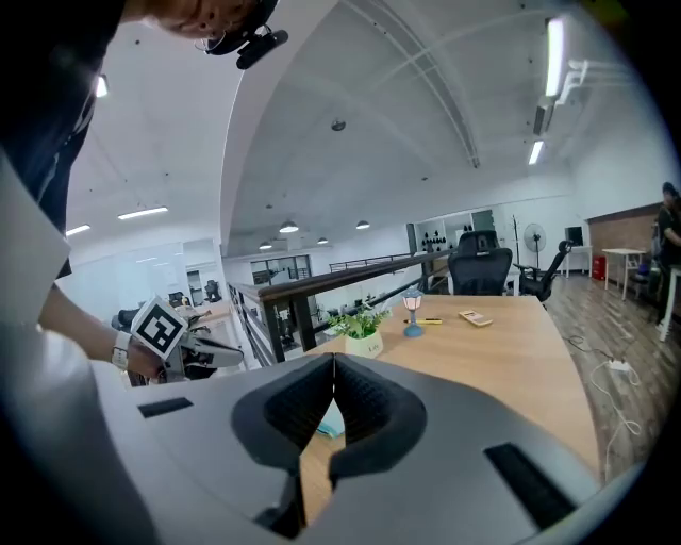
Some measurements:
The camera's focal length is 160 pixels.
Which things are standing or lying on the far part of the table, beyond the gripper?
A potted plant, a small lamp-shaped ornament, a yellow pen-like item and a calculator-like or phone-like object

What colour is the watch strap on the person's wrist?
White

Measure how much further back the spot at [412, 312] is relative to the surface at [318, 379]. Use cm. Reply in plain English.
The gap is 46.8 cm.

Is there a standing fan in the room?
Yes

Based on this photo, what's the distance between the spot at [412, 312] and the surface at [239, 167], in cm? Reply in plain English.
Looks like 181.9 cm.

